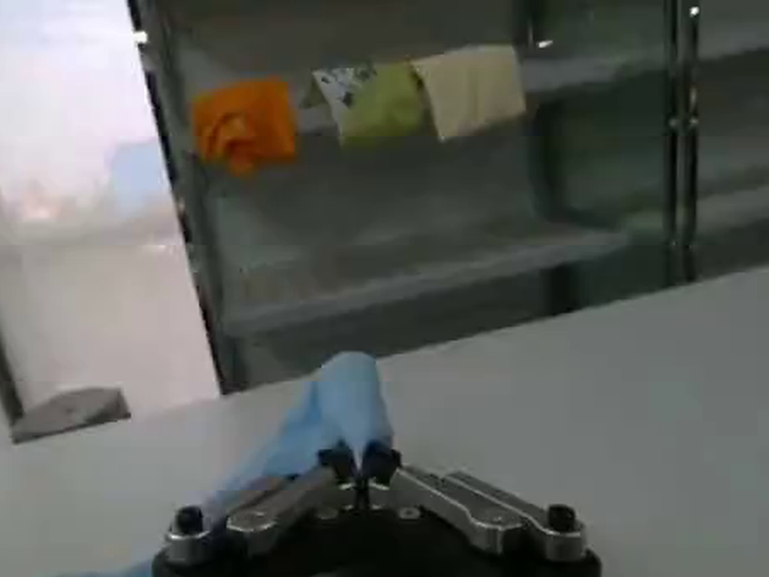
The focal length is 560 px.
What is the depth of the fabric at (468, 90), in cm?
113.8
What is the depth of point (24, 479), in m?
0.501
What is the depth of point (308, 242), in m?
1.477
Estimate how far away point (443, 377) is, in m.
0.545
